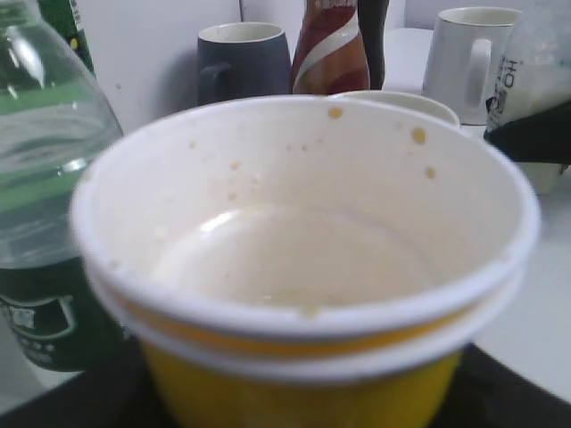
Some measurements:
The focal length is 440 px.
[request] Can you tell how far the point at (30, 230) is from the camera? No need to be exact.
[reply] 5 inches
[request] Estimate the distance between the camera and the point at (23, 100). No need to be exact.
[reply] 5 inches
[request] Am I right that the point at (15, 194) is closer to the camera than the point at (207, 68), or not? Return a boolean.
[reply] true
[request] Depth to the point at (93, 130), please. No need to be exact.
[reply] 6 inches
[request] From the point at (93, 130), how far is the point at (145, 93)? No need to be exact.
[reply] 12 inches
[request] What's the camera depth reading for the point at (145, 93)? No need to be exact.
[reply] 17 inches
